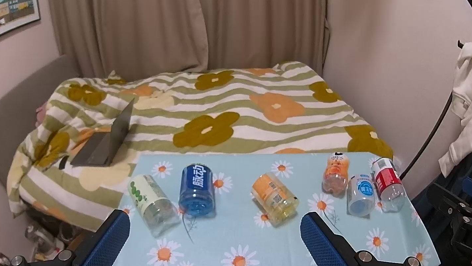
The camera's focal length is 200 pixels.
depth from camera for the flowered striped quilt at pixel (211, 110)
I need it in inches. Depth: 40.0in.
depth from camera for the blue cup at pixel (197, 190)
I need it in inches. Depth: 14.2in.
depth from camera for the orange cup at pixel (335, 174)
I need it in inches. Depth: 14.4in.
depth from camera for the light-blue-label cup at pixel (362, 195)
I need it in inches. Depth: 12.6in.
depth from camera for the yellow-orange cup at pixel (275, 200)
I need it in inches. Depth: 13.4in.
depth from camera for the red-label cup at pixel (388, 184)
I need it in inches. Depth: 13.1in.
